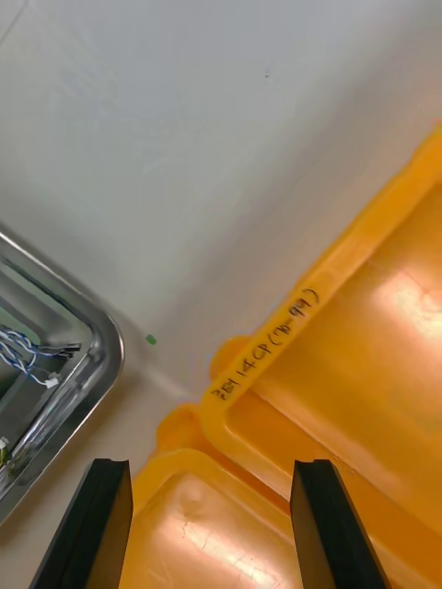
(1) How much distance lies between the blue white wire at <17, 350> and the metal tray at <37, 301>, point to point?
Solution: Around 4.2 cm
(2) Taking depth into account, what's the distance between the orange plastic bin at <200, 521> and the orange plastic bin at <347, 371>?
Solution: Around 17.0 cm
